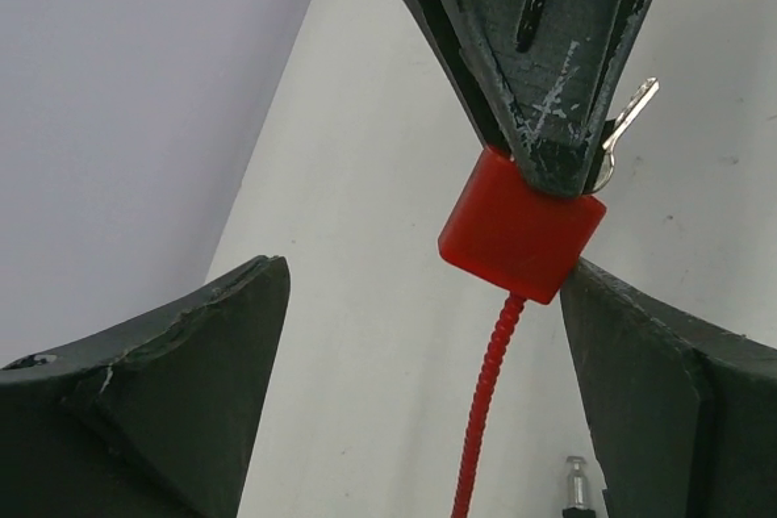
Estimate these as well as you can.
the block located at (x=519, y=226) observed depth: 0.126 m.
the block located at (x=519, y=226) horizontal offset from tool tip: Right by 0.024 m.
